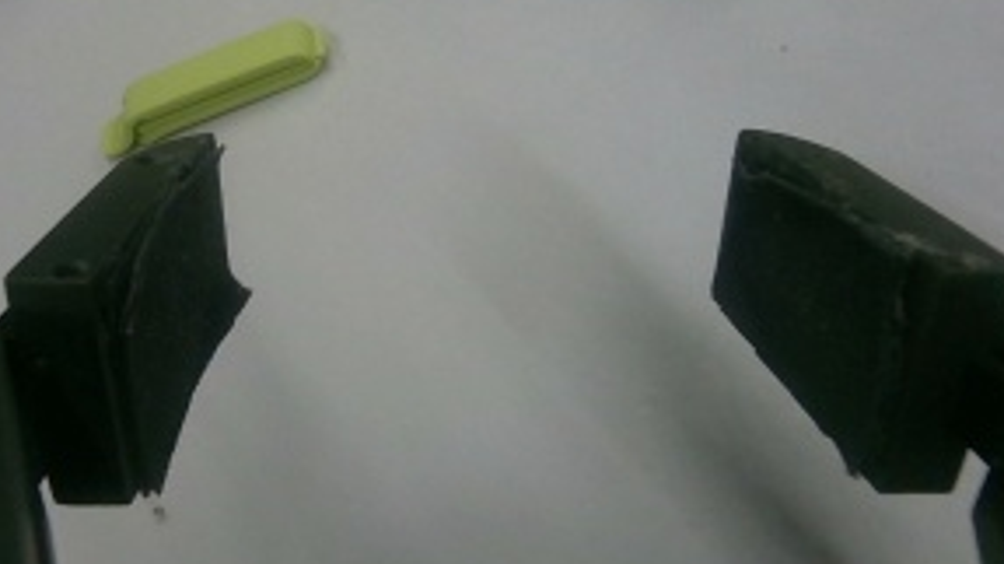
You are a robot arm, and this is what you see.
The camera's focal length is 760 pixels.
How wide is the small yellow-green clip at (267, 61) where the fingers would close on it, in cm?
1.5 cm.
